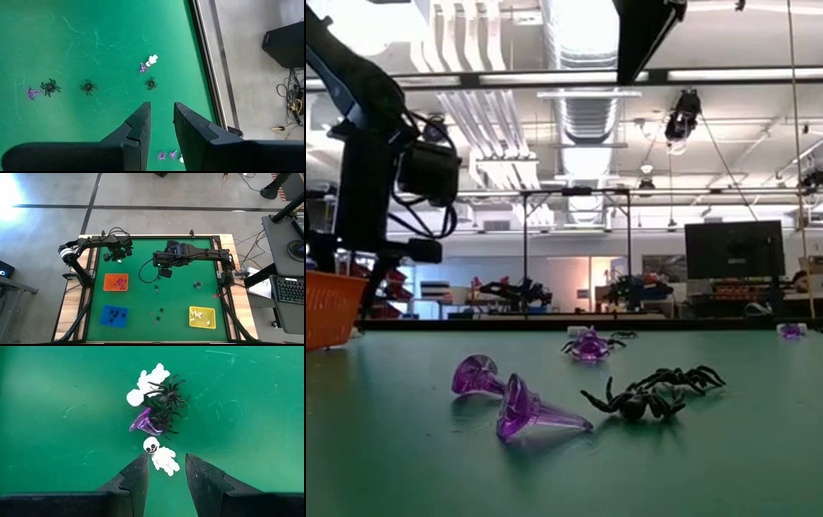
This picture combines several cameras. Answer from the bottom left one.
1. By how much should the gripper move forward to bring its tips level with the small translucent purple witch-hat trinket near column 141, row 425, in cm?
Roughly 1.8 cm.
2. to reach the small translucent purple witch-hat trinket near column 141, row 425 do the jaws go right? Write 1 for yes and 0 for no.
0
